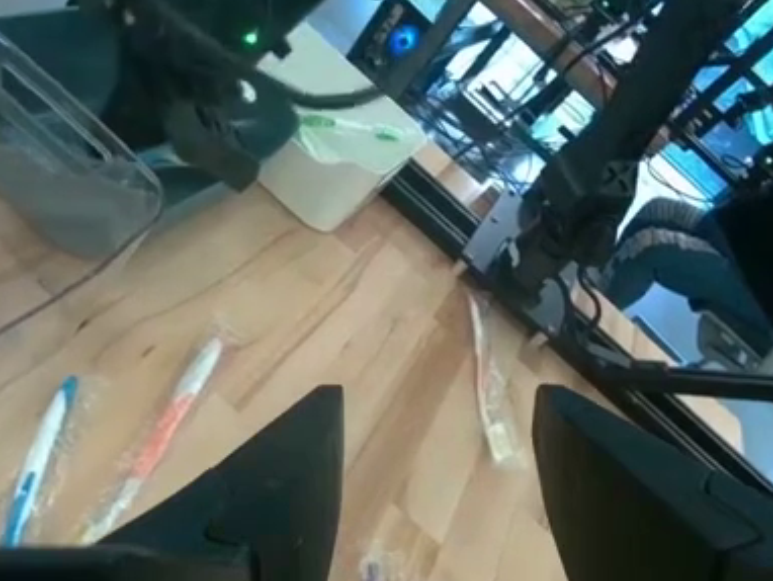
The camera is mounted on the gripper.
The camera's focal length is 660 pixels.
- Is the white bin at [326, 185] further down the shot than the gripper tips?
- No
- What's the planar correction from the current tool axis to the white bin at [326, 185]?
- Left: 0.064 metres; down: 0.047 metres
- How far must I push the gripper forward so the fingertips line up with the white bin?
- About 0.433 metres
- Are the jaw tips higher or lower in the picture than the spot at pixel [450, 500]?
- Higher
